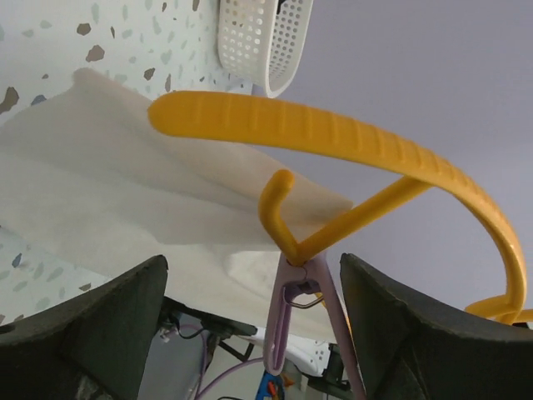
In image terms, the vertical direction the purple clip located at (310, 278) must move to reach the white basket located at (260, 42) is up.
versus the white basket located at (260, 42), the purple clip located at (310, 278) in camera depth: closer
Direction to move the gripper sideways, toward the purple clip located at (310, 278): right.
